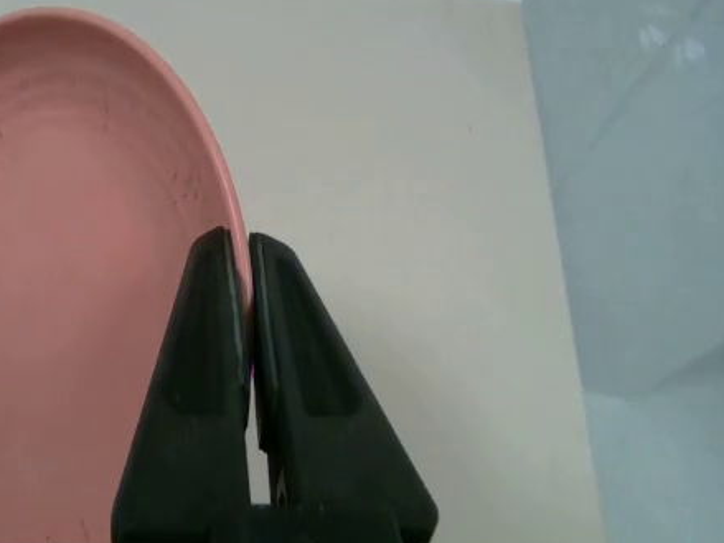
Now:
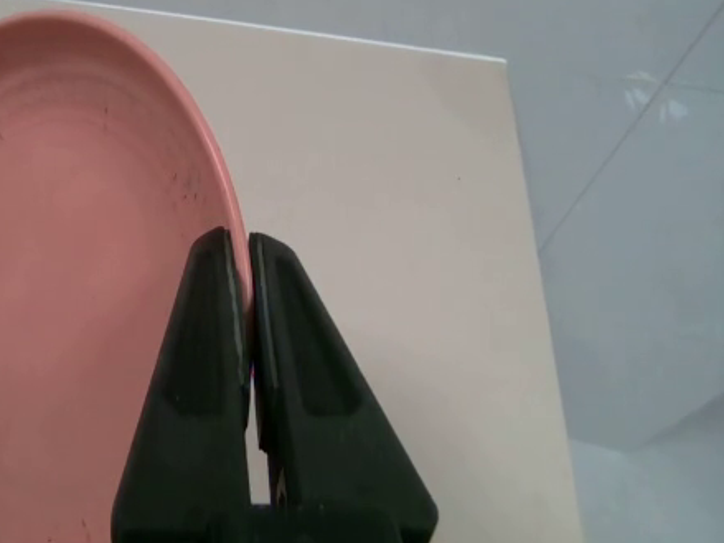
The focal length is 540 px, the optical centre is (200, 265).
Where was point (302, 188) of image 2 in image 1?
[303, 143]
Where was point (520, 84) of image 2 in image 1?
[533, 25]
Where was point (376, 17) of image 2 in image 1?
out of view
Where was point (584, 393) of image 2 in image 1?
[587, 344]
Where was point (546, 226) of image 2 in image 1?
[555, 176]
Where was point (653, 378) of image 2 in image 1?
[658, 327]
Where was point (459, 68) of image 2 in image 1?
[468, 8]
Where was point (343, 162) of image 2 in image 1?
[346, 114]
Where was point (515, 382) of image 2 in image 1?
[527, 340]
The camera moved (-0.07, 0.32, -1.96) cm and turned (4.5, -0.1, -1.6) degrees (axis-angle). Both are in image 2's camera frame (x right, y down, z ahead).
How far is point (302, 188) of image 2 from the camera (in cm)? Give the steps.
Match in image 1: (303, 143)
Lens distortion: small
Without the rotation = (303, 143) rotated by (-4.5, 0.1, 1.6) degrees = (305, 190)
Shift in x = 305 − 302 = 3 px, too small to triangulate
Depth by eye ≈ 51.7 cm
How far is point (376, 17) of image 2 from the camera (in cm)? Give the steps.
Match in image 1: out of view, so can't triangulate
Depth by eye ≈ 58.7 cm
